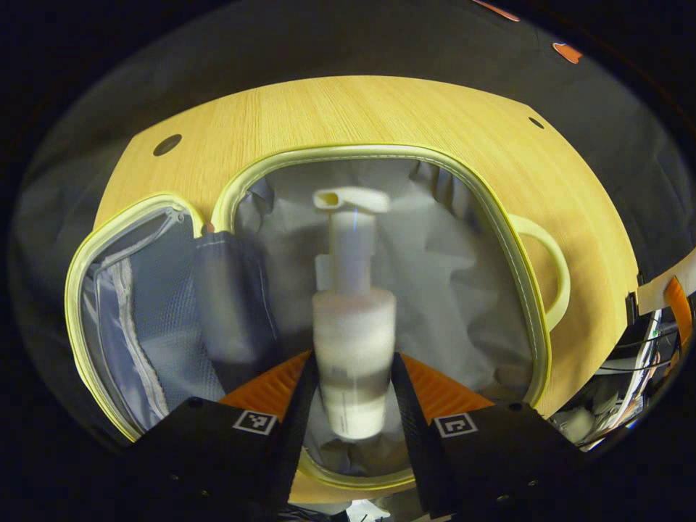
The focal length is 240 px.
Which is further off, the open suitcase at (525,290) or the spot at (333,183)?

the spot at (333,183)

What's the camera depth reading for the spot at (256,242)?

0.204 m

Which one is deeper in the image, the spot at (532,309) or the spot at (484,143)?

the spot at (484,143)

Report the depth value at the spot at (466,241).

0.208 m

Find the depth of the spot at (220,279).

0.141 m

Distance of the spot at (469,265) from the lens?

0.205 m

